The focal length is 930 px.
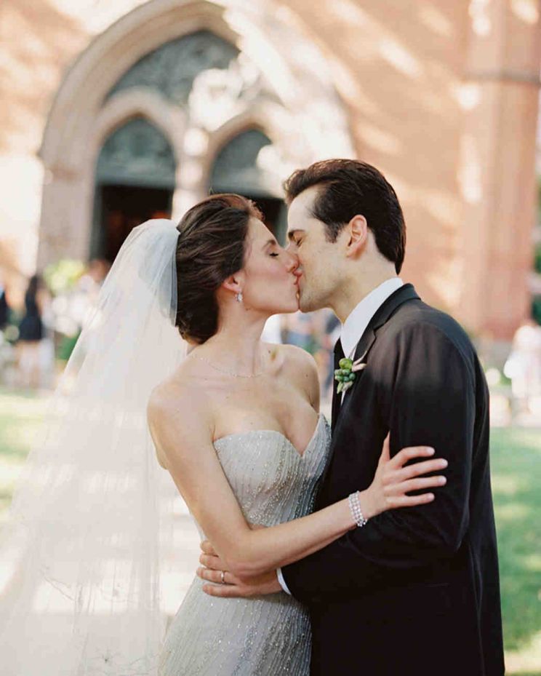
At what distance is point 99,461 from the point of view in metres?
3.32

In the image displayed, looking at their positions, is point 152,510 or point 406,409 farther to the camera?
point 152,510

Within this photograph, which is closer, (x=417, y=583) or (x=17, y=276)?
(x=417, y=583)

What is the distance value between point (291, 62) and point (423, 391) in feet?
49.1

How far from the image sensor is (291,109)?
16.8 metres

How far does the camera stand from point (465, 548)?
2.59 meters

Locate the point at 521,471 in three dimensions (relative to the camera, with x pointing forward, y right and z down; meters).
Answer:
(9.59, 2.58, 1.38)

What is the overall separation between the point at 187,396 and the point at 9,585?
1.04 meters

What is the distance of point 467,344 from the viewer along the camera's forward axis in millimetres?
2547

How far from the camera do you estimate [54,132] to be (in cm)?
1677

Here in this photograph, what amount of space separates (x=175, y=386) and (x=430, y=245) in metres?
14.5

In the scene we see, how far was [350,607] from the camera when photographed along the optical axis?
2.62 m

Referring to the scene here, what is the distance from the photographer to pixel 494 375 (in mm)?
15852

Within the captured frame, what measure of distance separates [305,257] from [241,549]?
3.11 ft

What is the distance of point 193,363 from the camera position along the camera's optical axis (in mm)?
3104

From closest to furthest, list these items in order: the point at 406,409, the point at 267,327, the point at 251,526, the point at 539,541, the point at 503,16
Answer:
the point at 406,409 < the point at 251,526 < the point at 539,541 < the point at 267,327 < the point at 503,16

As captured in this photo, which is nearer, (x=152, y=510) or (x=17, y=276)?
(x=152, y=510)

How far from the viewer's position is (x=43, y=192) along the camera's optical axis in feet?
55.0

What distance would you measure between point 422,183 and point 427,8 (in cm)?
312

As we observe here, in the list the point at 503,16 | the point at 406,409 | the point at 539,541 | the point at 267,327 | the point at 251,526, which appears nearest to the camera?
the point at 406,409

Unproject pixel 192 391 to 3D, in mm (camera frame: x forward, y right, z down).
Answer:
(2953, -248, 168)

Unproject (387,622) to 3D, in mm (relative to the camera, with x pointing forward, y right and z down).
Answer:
(2559, 322, 781)

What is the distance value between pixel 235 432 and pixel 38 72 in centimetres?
1537
